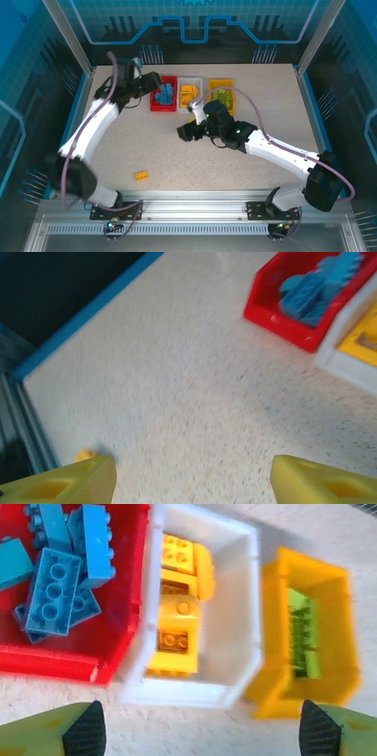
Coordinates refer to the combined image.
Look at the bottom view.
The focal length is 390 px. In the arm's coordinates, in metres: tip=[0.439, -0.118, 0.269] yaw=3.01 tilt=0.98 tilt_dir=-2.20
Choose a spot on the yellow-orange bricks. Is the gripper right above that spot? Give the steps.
Yellow-orange bricks: pixel (179, 623)
Going straight down, the gripper lands at: (10, 718)
Gap right in the image ≈ 0.122 m
Gap up in the image ≈ 0.085 m
Image right, in the arm's axes = (cos(yaw), sin(yaw)) = (cos(3.01), sin(3.01)) = (-0.991, 0.131)
Image up, in the arm's axes = (-sin(yaw), cos(yaw)) = (-0.131, -0.991)
Move = gap right * image right + gap up * image up = 0.122 * (-0.991, 0.131) + 0.085 * (-0.131, -0.991) = (-0.132, -0.068) m
Target = tip + move = (0.439, -0.118) + (-0.132, -0.068) = (0.307, -0.186) m
Distance to move = sqrt((-0.132)^2 + (-0.068)^2) = 0.148 m
Lined up (within 0.02 m)? 0.148 >= 0.02, so no
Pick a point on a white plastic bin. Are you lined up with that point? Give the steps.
White plastic bin: pixel (207, 693)
Going straight down, the gripper lands at: (10, 718)
Gap right in the image ≈ 0.160 m
Gap up in the image ≈ 0.025 m
Image right, in the arm's axes = (cos(yaw), sin(yaw)) = (cos(3.01), sin(3.01)) = (-0.991, 0.131)
Image up, in the arm's axes = (-sin(yaw), cos(yaw)) = (-0.131, -0.991)
Move = gap right * image right + gap up * image up = 0.160 * (-0.991, 0.131) + 0.025 * (-0.131, -0.991) = (-0.162, -0.004) m
Target = tip + move = (0.439, -0.118) + (-0.162, -0.004) = (0.277, -0.122) m
Distance to move = sqrt((-0.162)^2 + (-0.004)^2) = 0.162 m
Lined up (within 0.02 m)? 0.162 >= 0.02, so no
